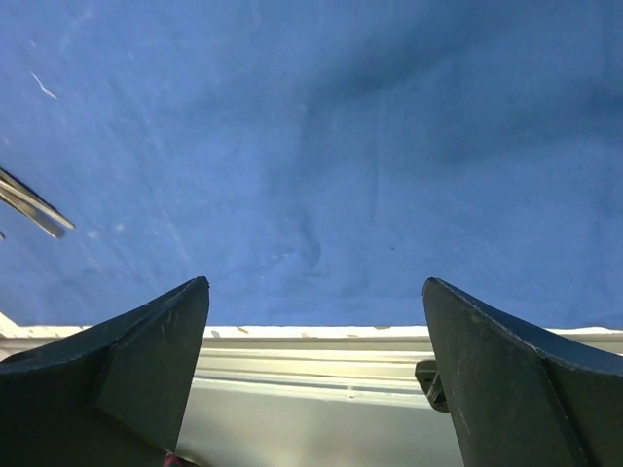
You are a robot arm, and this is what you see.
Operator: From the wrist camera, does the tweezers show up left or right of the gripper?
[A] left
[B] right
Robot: [A] left
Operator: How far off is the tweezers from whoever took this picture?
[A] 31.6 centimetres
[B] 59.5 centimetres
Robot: [A] 31.6 centimetres
